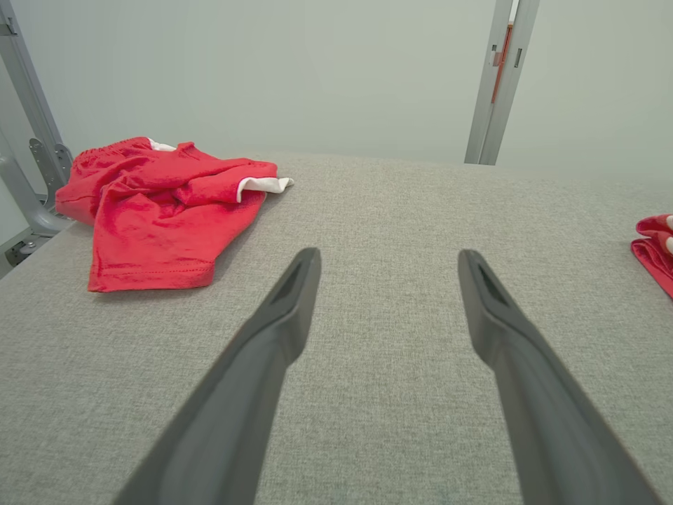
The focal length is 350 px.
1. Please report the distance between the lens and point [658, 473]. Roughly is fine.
158 millimeters.
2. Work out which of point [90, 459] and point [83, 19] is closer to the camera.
Point [90, 459].
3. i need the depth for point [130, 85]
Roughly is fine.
780 millimeters.
